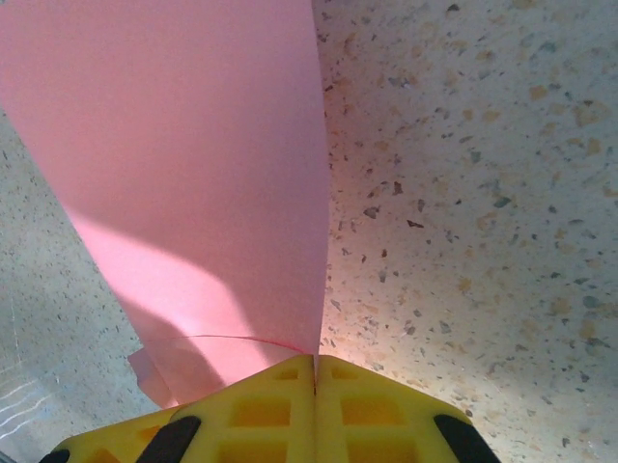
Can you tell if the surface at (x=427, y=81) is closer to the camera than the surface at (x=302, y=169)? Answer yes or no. yes
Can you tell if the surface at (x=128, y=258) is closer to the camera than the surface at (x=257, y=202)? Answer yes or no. no
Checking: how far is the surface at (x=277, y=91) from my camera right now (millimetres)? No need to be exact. Somewhere near 105 mm.
